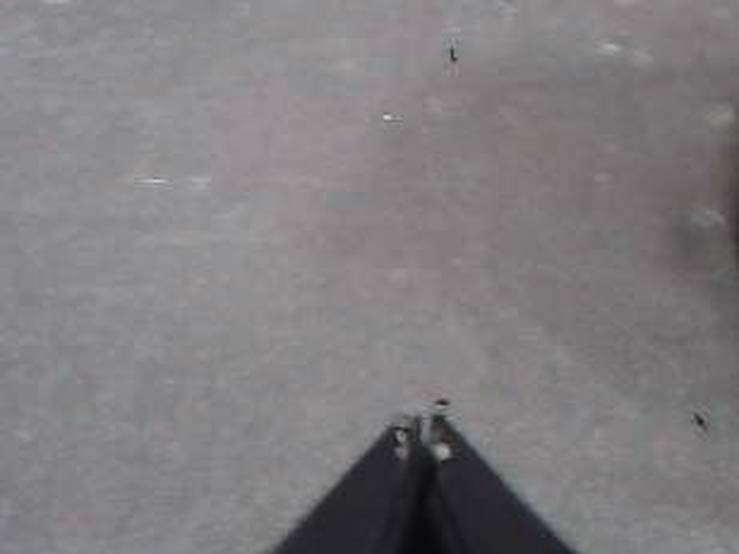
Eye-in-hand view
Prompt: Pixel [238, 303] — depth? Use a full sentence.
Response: Pixel [238, 303] appears at a camera distance of 35.3 cm.

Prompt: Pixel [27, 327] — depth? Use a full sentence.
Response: Pixel [27, 327] appears at a camera distance of 34.5 cm.

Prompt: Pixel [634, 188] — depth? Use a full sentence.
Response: Pixel [634, 188] appears at a camera distance of 40.6 cm.

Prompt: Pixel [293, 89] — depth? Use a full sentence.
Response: Pixel [293, 89] appears at a camera distance of 48.2 cm.

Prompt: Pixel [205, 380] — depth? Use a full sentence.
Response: Pixel [205, 380] appears at a camera distance of 32.2 cm.

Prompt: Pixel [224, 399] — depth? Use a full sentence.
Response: Pixel [224, 399] appears at a camera distance of 31.5 cm.

